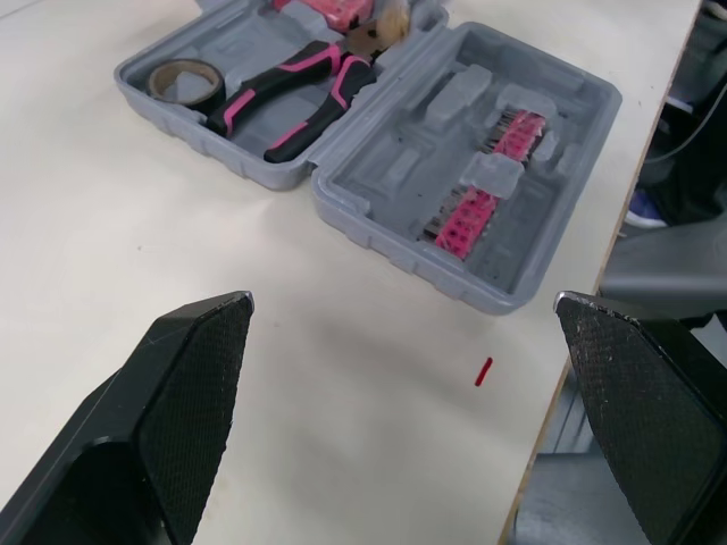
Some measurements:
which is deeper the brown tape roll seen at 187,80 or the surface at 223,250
The more distant is the brown tape roll seen at 187,80.

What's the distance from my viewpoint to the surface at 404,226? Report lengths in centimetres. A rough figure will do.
I'd estimate 23 centimetres.

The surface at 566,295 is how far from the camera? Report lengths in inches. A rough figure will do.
The camera is 4 inches from the surface at 566,295.

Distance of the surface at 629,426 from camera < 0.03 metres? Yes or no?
no

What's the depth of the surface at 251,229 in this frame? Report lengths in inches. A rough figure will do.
About 9 inches from the camera.

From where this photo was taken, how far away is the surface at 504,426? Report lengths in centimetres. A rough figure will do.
It's about 19 centimetres away.

